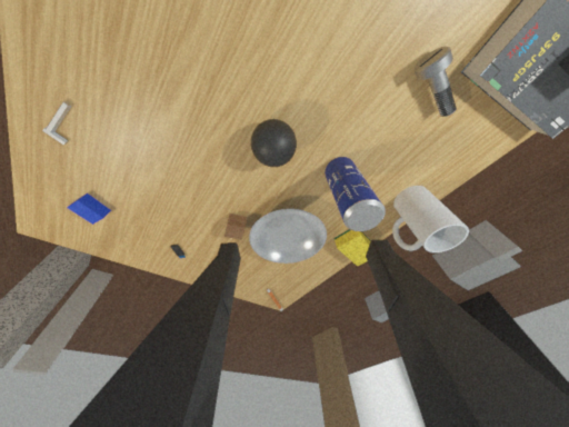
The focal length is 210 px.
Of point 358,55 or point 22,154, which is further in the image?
point 22,154

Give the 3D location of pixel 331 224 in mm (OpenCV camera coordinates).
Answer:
(103, 23, 450)

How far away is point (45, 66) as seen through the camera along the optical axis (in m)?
0.257

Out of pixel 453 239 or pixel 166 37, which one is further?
pixel 453 239

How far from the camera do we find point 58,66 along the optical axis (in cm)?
25.7

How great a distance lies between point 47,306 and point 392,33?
2.314 m

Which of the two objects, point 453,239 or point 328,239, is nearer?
point 453,239

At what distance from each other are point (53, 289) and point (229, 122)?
195.5 centimetres

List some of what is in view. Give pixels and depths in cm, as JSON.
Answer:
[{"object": "bolt", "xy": [438, 78], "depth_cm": 26.0}, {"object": "sponge", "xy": [353, 246], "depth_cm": 45.0}, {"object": "mug", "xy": [427, 221], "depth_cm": 33.5}, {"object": "hex key", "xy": [57, 121], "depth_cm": 29.0}, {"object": "ball", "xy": [273, 142], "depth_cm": 26.6}, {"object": "cube", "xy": [236, 226], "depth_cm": 39.5}]

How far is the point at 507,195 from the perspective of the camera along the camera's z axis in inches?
62.02

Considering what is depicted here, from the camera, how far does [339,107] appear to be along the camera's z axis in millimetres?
302

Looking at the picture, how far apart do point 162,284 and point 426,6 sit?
2539mm

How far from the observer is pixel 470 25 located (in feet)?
0.821

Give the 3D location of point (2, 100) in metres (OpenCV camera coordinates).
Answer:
(-1.422, -0.570, 1.038)

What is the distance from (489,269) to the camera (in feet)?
5.673

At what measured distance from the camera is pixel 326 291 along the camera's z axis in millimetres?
2357

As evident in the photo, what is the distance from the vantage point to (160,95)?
11.09 inches

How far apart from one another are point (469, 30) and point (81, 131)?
0.544m
